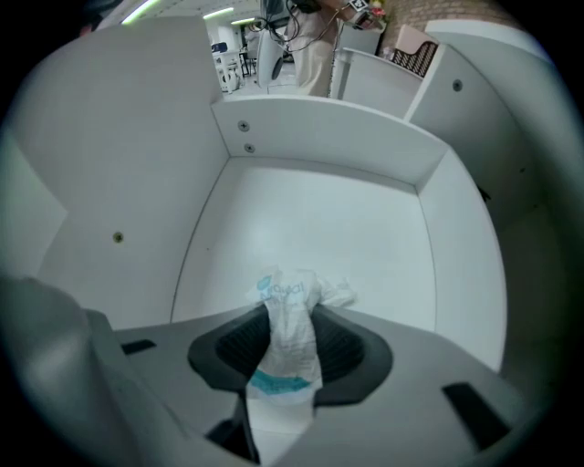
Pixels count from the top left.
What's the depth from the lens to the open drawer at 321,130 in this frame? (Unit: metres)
Depth: 0.130 metres.

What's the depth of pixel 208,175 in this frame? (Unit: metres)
Depth: 0.147 metres.

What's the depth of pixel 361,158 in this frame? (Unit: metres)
Depth: 0.150 metres.

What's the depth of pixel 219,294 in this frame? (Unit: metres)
Depth: 0.120 metres.

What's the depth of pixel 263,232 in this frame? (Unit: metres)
Depth: 0.141 metres.

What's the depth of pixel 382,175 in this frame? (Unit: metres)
Depth: 0.165 metres.

